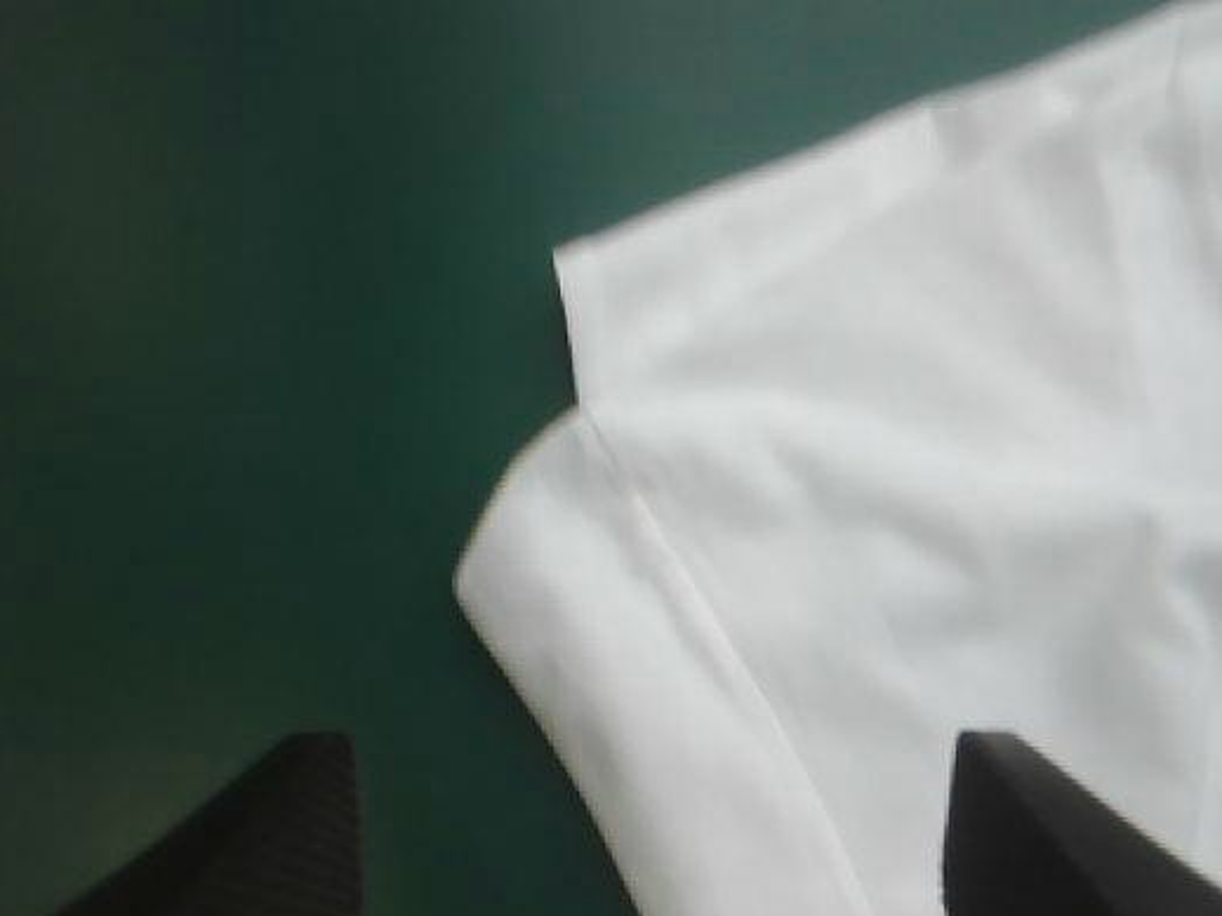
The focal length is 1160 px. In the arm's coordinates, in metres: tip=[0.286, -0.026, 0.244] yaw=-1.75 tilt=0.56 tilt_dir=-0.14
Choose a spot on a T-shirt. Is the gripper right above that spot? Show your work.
T-shirt: pixel (978, 425)
Where the gripper would land: (675, 773)
Error right in the picture ≈ 0.079 m
Error up in the picture ≈ 0.082 m
Picture right, in the arm's axes = (cos(yaw), sin(yaw)) = (cos(-1.75), sin(-1.75)) = (-0.178, -0.984)
Picture up, in the arm's axes = (-sin(yaw), cos(yaw)) = (0.984, -0.178)
Move = error right × picture right + error up × picture up = 0.079 × (-0.178, -0.984) + 0.082 × (0.984, -0.178) = (0.067, -0.092) m
Goal = tip + move = (0.286, -0.026) + (0.067, -0.092) = (0.353, -0.118) m
Length of the move = √(0.067² + (-0.092)²) = 0.114 m
Lined up (within 0.02 m)? 0.114 ≥ 0.02, so no
